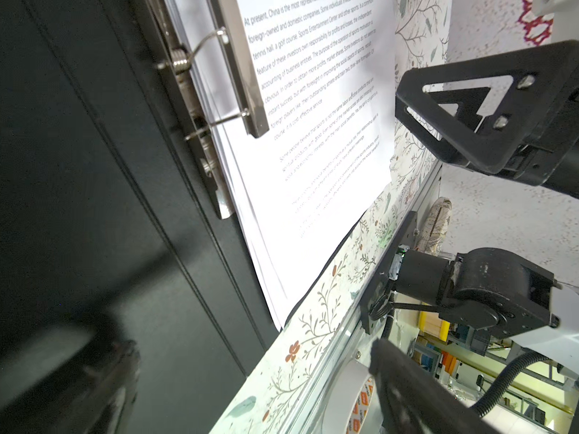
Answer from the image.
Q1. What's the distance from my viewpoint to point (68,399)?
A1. 56 mm

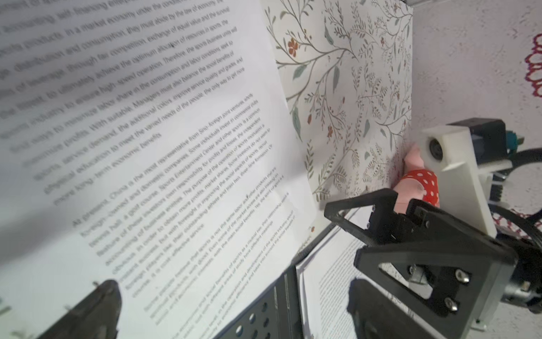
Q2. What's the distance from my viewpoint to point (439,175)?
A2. 230 mm

